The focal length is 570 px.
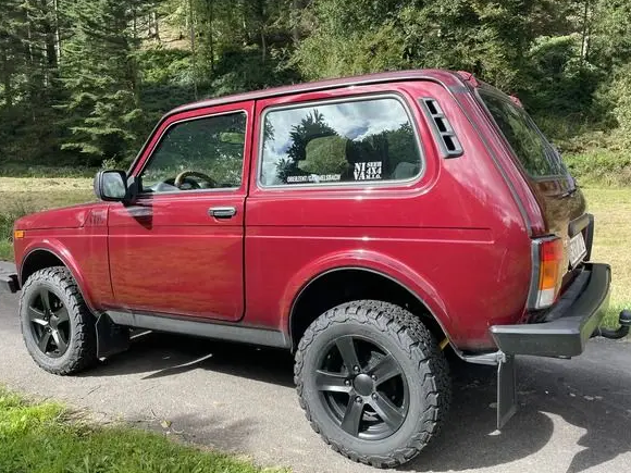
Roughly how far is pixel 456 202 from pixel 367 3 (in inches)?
1222

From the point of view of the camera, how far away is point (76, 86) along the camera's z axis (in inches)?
1491

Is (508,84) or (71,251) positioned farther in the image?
(508,84)

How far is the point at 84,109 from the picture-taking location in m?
39.3

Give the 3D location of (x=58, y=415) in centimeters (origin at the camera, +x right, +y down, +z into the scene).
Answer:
(-158, 110, 352)

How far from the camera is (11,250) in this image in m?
9.71

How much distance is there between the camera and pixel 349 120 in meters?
3.11

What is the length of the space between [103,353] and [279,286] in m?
1.79

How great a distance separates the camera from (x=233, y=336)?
3527 millimetres

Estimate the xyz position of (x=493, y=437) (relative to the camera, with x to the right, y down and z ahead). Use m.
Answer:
(1.01, 1.14, 3.21)

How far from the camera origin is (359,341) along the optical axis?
3029 mm

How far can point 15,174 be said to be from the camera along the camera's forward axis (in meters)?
34.4

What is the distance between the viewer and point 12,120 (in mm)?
40389

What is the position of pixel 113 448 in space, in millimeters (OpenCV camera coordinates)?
(-1080, 1136, 3065)

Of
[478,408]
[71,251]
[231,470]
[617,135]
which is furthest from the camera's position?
[617,135]

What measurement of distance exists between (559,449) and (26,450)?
112 inches

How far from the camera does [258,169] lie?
338cm

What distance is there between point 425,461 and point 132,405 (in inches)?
76.4

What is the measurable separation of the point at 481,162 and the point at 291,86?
1.26 m

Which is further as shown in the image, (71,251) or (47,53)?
(47,53)

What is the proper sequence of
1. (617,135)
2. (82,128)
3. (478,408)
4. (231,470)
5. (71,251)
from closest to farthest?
(231,470)
(478,408)
(71,251)
(617,135)
(82,128)

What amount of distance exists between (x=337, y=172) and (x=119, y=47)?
3815cm

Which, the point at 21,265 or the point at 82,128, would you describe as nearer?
the point at 21,265
